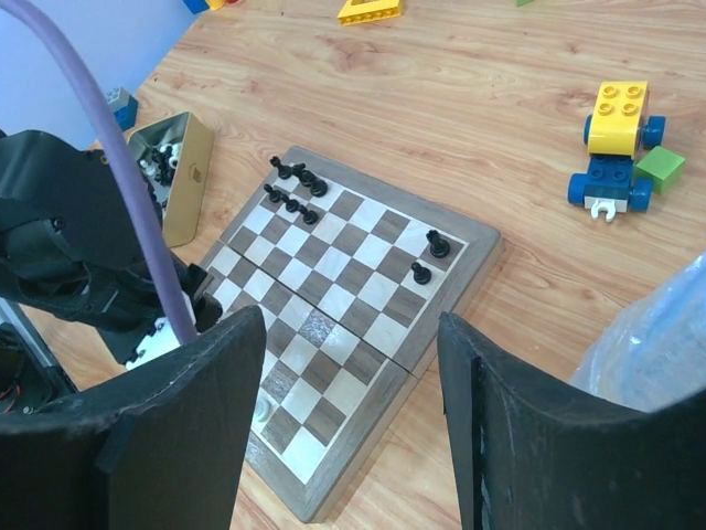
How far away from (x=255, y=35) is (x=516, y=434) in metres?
0.830

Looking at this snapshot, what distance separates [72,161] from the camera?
20.5 cm

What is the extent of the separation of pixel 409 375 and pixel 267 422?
0.136m

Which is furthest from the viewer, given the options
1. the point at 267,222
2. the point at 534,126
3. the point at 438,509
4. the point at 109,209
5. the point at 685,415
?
the point at 267,222

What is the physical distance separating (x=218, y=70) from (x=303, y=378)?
1.883ft

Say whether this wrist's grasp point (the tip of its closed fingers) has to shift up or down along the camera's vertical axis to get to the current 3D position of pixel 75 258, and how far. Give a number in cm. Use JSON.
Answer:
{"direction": "up", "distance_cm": 2.0}

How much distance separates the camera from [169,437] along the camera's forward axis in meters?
0.081

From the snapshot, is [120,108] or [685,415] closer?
[685,415]

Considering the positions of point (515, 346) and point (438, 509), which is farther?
point (515, 346)

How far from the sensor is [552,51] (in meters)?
0.497

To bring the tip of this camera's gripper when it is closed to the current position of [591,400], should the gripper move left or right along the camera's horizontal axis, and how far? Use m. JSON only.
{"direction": "right", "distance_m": 0.040}

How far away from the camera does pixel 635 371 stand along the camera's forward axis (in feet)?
0.671

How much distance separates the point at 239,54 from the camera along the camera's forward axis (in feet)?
2.517

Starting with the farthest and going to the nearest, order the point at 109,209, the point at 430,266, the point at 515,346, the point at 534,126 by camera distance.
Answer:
the point at 534,126 → the point at 430,266 → the point at 515,346 → the point at 109,209

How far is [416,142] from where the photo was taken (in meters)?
0.522

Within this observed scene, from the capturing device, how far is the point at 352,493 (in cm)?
38.7

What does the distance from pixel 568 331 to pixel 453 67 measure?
0.340 meters

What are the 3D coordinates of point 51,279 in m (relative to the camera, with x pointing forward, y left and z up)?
(0.240, 0.151, -0.007)

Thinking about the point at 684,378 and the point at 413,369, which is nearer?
the point at 684,378

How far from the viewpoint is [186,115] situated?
2.181 feet

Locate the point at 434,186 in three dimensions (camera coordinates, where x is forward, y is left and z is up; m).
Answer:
(0.486, -0.084, 0.081)

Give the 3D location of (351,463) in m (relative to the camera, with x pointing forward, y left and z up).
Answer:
(0.375, 0.001, -0.157)

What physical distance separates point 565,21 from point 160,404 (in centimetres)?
58.2

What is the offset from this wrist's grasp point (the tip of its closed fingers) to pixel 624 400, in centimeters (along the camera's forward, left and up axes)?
(7.1, -13.1, -4.7)

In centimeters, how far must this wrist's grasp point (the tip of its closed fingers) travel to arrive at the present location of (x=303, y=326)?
30.4

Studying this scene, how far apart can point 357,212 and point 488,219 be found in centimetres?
12.9

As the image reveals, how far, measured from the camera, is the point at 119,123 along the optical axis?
80.2cm
